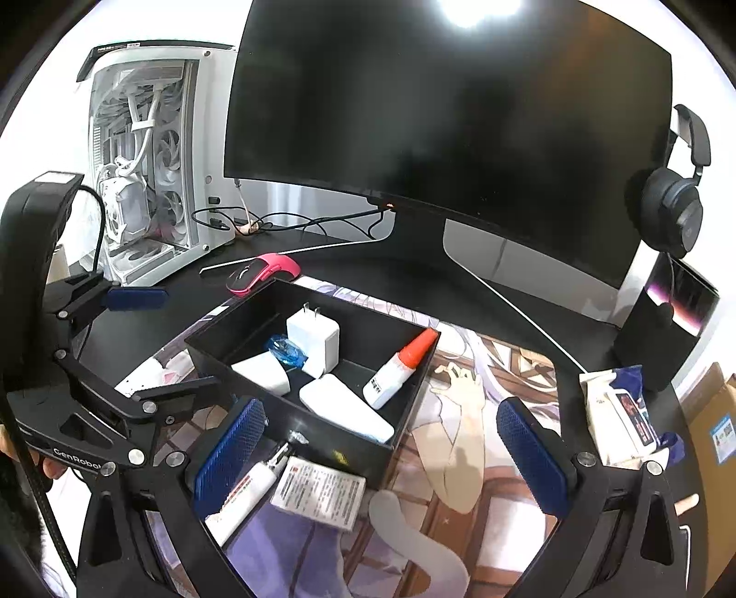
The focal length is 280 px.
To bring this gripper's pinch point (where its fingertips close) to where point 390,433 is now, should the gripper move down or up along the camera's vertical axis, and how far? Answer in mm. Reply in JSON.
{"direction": "down", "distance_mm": 55}

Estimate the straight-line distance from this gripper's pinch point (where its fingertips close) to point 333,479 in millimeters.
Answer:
89

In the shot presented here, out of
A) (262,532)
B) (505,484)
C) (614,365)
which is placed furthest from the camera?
(614,365)

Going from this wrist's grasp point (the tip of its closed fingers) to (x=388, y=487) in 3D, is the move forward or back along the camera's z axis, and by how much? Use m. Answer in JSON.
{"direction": "forward", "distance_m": 0.058}

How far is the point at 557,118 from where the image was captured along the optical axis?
194 mm

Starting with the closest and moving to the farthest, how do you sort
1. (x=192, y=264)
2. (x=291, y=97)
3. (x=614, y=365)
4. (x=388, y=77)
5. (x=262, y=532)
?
1. (x=262, y=532)
2. (x=388, y=77)
3. (x=291, y=97)
4. (x=614, y=365)
5. (x=192, y=264)

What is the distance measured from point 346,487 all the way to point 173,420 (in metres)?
0.12

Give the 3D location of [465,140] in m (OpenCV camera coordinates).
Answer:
(0.090, -0.192, 0.248)

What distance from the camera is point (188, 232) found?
1.327ft

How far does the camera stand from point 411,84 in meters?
0.23

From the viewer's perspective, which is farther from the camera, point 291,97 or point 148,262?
point 148,262

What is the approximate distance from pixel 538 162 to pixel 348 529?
0.36 m

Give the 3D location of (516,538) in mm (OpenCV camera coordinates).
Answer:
(104, 168, 150)

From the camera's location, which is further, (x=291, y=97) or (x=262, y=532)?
(x=291, y=97)

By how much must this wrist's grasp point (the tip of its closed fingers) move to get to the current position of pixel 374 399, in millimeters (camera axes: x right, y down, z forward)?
(-7, 31, 105)

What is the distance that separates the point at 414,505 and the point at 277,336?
18.2 centimetres

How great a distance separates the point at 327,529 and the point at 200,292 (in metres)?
0.36

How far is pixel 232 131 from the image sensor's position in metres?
0.33

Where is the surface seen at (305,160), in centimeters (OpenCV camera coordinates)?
(-10.1, -21.3, 32.4)

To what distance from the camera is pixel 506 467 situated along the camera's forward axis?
0.20 m

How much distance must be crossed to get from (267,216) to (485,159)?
1.934 ft

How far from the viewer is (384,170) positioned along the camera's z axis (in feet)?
0.98

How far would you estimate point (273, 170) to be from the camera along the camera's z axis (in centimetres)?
34.7

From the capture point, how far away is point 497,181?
0.26 m

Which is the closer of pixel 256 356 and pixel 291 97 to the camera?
pixel 256 356

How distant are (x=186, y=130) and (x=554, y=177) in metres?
0.53

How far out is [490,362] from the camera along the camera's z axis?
12.36 inches
